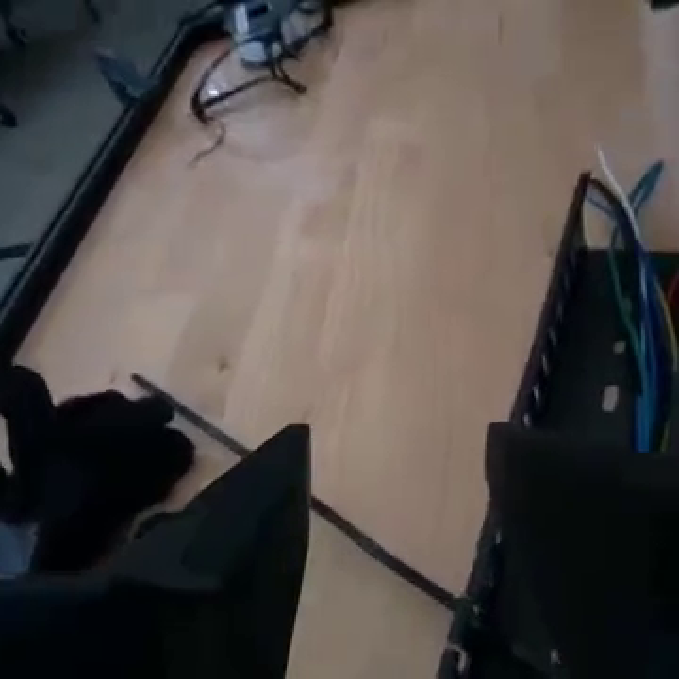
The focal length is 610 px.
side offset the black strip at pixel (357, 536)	0.8 cm left
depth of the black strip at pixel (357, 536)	23.7 cm
